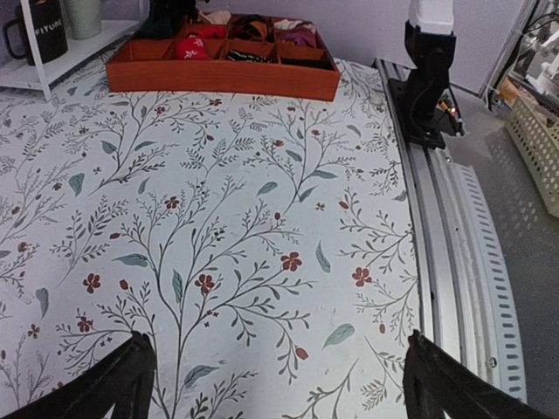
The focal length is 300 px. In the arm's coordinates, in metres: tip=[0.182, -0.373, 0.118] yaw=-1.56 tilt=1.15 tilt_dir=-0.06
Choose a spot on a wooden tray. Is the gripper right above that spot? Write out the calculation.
Wooden tray: pixel (144, 65)
Where the gripper would land: (255, 385)
Gap right in the image ≈ -0.174 m
Gap up in the image ≈ 0.352 m
Image right, in the arm's axes = (cos(yaw), sin(yaw)) = (cos(-1.56), sin(-1.56)) = (0.011, -1.000)
Image up, in the arm's axes = (-sin(yaw), cos(yaw)) = (1.000, 0.011)
Move = gap right · image right + gap up · image up = -0.174 · (0.011, -1.000) + 0.352 · (1.000, 0.011) = (0.350, 0.178) m
New position = tip + move = (0.182, -0.373) + (0.350, 0.178) = (0.532, -0.195) m
Length of the move = √(0.350² + 0.178²) = 0.393 m
Lined up (within 0.02 m)? 0.393 ≥ 0.02, so no
